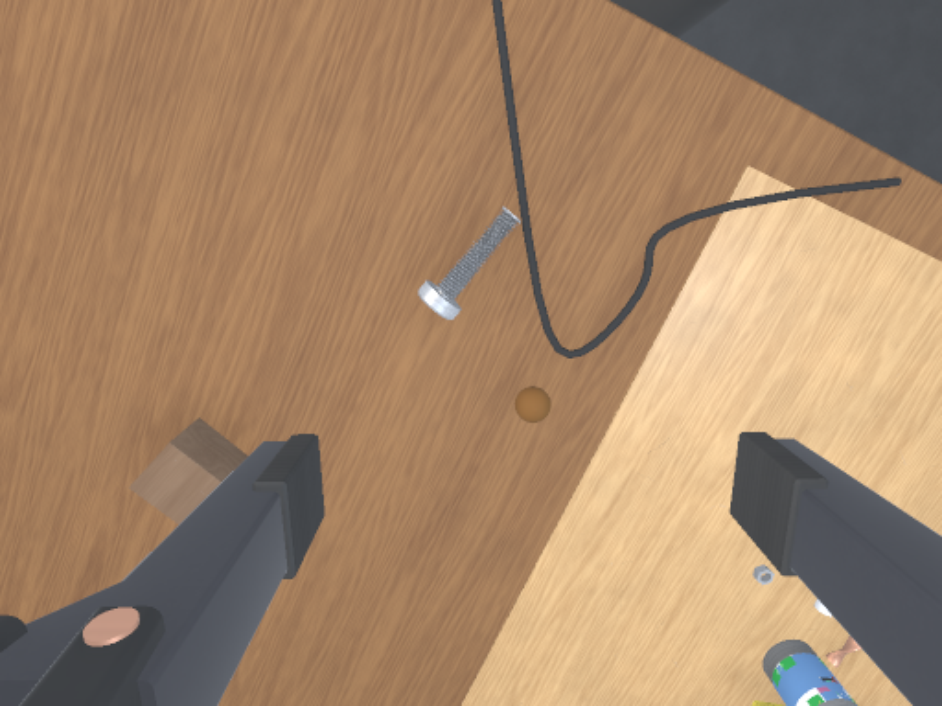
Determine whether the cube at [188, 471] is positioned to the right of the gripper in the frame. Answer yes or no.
no
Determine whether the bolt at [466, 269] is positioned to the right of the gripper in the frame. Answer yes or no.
no
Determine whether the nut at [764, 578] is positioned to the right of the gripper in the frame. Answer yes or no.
yes
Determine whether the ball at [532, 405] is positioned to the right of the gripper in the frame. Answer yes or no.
yes
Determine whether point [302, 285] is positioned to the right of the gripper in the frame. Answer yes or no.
no
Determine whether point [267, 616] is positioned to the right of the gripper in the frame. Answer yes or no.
no
